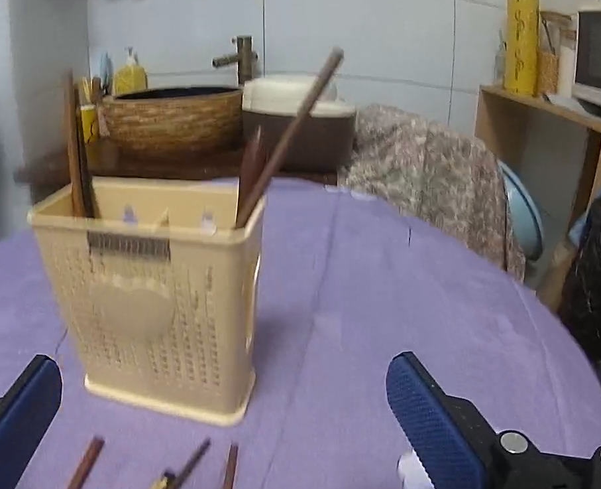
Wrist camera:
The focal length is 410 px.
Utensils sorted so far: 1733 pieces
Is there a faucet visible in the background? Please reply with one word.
Yes

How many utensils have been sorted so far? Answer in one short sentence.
So far, 1733 pieces have been sorted.

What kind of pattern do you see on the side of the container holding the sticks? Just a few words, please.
Small perforated slots in rows

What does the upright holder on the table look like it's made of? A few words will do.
Cream-coloured plastic

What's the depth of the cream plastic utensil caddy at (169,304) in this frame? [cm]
22.2

